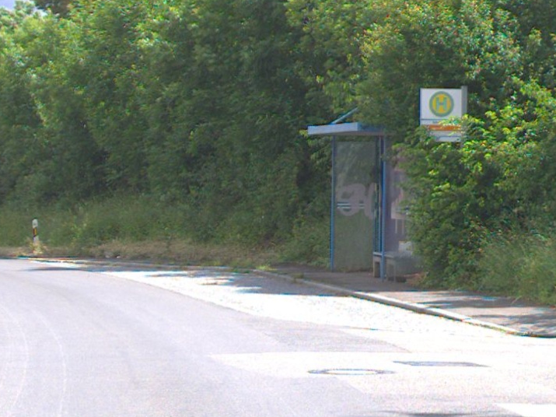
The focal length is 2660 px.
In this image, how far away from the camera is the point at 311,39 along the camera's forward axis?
60987 mm

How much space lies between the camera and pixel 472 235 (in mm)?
45029

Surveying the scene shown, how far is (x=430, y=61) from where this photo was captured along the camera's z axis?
46.3 m

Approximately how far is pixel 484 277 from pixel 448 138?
2500 mm

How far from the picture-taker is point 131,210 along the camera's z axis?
7524 centimetres

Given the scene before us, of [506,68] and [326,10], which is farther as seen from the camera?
[326,10]

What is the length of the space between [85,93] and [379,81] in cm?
2361

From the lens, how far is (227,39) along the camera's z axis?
63.1m

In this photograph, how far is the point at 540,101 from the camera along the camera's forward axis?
46.0 metres

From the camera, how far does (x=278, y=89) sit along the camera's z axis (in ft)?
204

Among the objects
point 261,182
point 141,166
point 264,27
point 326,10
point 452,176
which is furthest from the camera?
point 141,166

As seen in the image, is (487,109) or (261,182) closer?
(487,109)

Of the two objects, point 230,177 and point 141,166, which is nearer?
point 230,177

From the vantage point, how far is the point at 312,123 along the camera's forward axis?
202ft

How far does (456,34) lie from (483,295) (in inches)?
241

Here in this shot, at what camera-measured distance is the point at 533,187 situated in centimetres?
4457

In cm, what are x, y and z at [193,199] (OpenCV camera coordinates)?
(-232, -24, 7316)

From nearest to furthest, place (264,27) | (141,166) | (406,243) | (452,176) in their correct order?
1. (452,176)
2. (406,243)
3. (264,27)
4. (141,166)

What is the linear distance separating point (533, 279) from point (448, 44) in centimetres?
538

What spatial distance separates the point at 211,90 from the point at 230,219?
5.28 meters

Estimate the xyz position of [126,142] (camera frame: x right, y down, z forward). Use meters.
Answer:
(-4.40, -1.89, 77.64)

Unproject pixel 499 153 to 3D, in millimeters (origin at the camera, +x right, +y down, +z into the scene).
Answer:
(3746, -918, 44979)

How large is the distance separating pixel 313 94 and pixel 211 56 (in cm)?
290
